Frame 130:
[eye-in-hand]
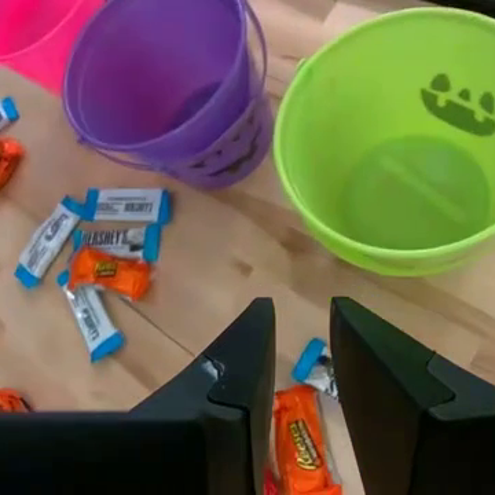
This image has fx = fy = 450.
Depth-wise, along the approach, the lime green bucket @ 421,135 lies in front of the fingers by 25.6 cm.
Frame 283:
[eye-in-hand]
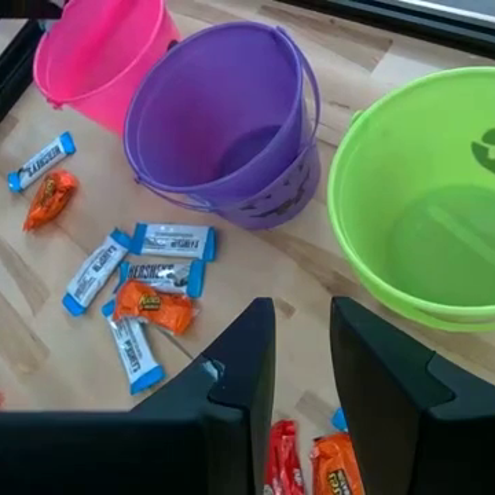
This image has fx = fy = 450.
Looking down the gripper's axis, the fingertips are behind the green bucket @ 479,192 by 23.6 cm.
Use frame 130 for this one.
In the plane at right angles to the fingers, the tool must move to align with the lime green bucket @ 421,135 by 10.6 cm to the right and 1.5 cm up.
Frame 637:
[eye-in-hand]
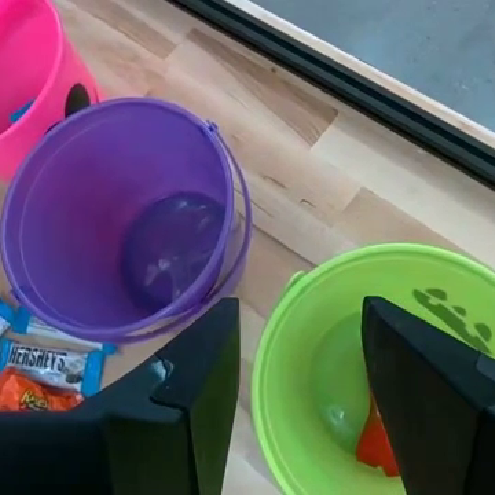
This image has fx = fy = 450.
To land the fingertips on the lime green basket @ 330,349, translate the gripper 3.4 cm to the right, 13.0 cm down and 18.5 cm forward.
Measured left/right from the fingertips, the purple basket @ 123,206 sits 12.8 cm to the left.
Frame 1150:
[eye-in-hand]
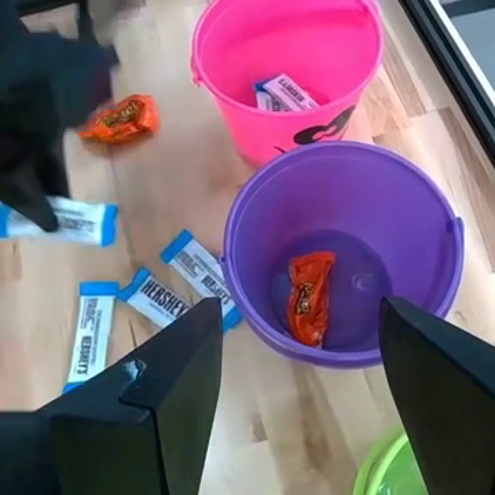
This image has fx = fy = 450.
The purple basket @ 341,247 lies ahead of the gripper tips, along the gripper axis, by 27.2 cm.
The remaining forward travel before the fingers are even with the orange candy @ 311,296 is 22.7 cm.
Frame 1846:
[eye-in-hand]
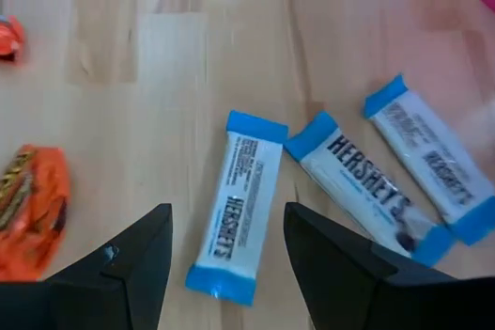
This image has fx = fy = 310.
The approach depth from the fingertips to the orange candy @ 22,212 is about 2.4 cm.
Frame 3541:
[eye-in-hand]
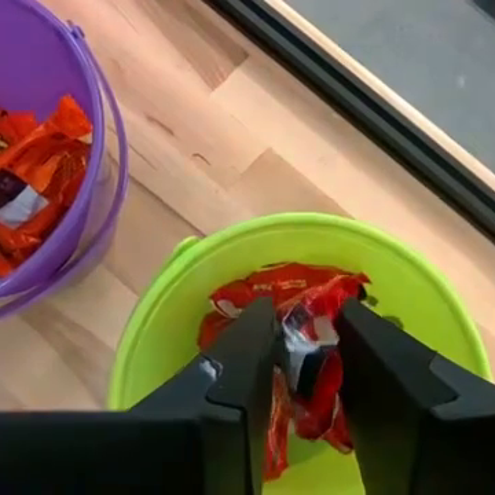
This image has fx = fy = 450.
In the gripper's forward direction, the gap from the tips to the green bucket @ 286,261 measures 9.3 cm.
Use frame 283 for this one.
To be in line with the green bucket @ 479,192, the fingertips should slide 14.8 cm to the right.
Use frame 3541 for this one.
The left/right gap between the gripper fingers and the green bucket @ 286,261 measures 0.3 cm to the left.
